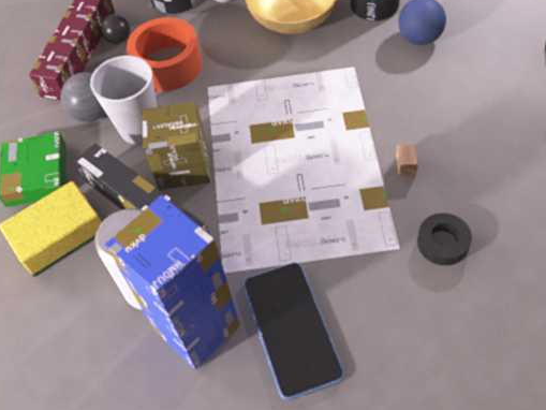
### Which is at a greater distance from the camera, the point at (487, 384) or the point at (47, 64)? Reply in plain English.
The point at (47, 64) is more distant.

### Say the depth of the ball located at (115, 29). Reply in plain English.
Looks like 39.0 inches.

### Which is closer to where the photo was taken from, the point at (42, 3) or the point at (55, 287)? Reply in plain English.
The point at (55, 287) is closest.

### Can you tell how far the point at (430, 224) is from the camera? Reply in plain English.
About 31.3 inches.

### Need depth of the point at (152, 182) from the camera. Reply in plain English.
Depth: 34.7 inches.

### How far back from the lens is the point at (330, 110)? Reply in plain English.
36.4 inches from the camera.

### Work out how far the point at (487, 384) is from the ball located at (115, 29). Reply in plain English.
roughly 27.3 inches

